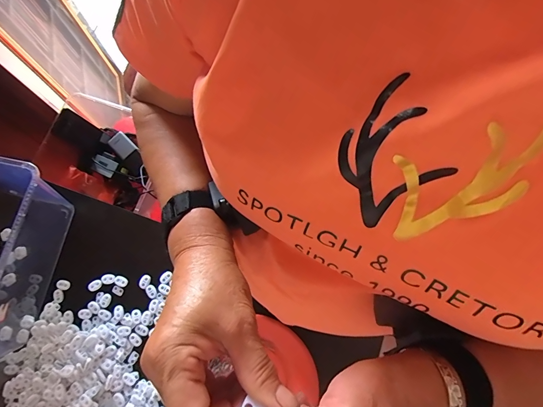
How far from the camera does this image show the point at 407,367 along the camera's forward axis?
211 millimetres

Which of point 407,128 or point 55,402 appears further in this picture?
point 55,402

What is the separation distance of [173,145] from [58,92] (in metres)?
0.881

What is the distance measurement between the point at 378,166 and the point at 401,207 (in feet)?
0.089

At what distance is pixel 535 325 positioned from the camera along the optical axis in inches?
6.69

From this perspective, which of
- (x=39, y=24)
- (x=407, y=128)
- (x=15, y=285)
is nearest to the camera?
(x=407, y=128)

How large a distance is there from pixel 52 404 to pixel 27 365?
0.077 meters

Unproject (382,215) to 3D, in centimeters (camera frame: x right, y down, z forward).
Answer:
(5.6, 0.6, 17.5)

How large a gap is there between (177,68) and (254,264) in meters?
0.178

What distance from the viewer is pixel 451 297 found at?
0.587 ft

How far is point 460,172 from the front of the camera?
153 millimetres

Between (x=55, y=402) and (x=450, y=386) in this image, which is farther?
(x=55, y=402)

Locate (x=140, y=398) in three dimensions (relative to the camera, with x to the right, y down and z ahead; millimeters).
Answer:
(-203, 302, 502)

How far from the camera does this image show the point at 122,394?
1.648 ft

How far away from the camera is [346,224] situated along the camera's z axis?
185mm

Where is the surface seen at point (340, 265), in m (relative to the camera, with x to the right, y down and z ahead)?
(0.041, 0.038, 0.205)

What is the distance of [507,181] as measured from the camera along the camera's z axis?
149mm

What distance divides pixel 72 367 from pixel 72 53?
882 millimetres

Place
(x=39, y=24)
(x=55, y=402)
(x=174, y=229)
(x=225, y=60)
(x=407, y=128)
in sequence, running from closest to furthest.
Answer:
(x=407, y=128) → (x=225, y=60) → (x=174, y=229) → (x=55, y=402) → (x=39, y=24)

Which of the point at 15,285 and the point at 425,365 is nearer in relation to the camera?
the point at 425,365

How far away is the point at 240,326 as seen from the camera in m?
0.206

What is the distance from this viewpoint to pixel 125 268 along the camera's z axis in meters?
0.554

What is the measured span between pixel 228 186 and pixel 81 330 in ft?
1.559
